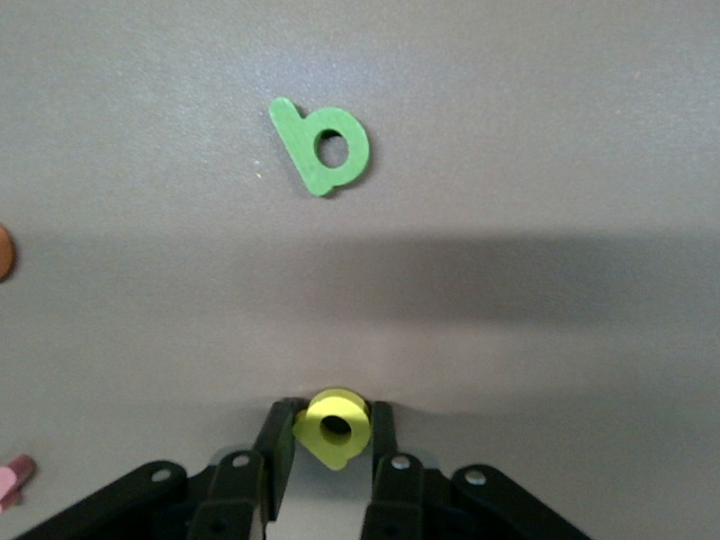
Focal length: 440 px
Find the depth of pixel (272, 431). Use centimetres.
The camera is 13.7 cm from pixel (272, 431).
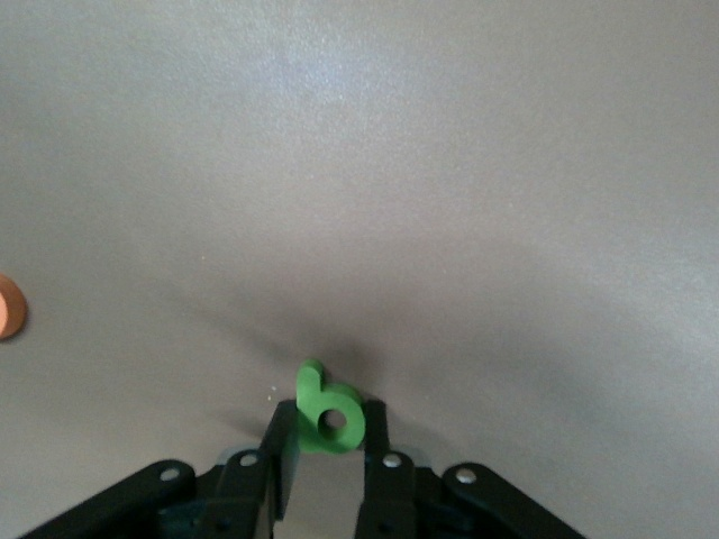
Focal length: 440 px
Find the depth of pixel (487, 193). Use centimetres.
The camera is 14.4 cm from pixel (487, 193).
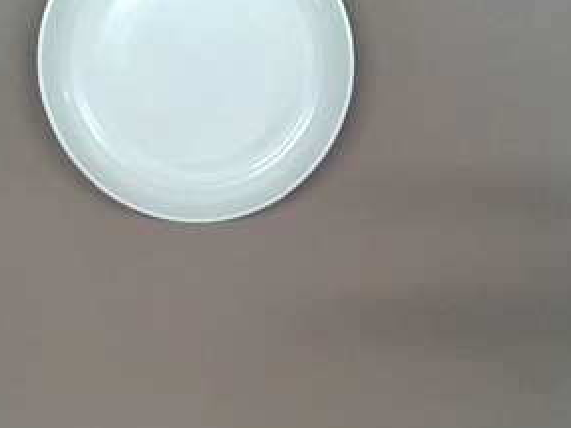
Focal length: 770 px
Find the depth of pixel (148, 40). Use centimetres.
The camera is 49.6 cm from pixel (148, 40).
